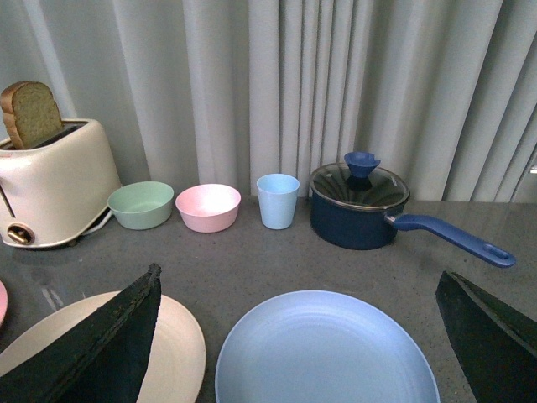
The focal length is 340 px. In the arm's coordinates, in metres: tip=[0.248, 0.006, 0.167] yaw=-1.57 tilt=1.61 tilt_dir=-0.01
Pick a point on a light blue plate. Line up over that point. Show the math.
Light blue plate: at (327, 353)
Where the gripper would land: below the image
Offset right in the image ≈ 0.054 m
Offset up in the image ≈ 0.183 m
Image right, in the arm's axes = (cos(yaw), sin(yaw)) = (cos(-1.57), sin(-1.57)) = (0.001, -1.000)
Image up, in the arm's axes = (-sin(yaw), cos(yaw)) = (1.000, 0.001)
Move = offset right * image right + offset up * image up = 0.054 * (0.001, -1.000) + 0.183 * (1.000, 0.001) = (0.183, -0.054) m
Target = tip + move = (0.248, 0.006) + (0.183, -0.054) = (0.431, -0.048) m
Length of the move = sqrt(0.183^2 + (-0.054)^2) = 0.191 m
Already lined up (within 0.02 m)? 0.191 >= 0.02, so no
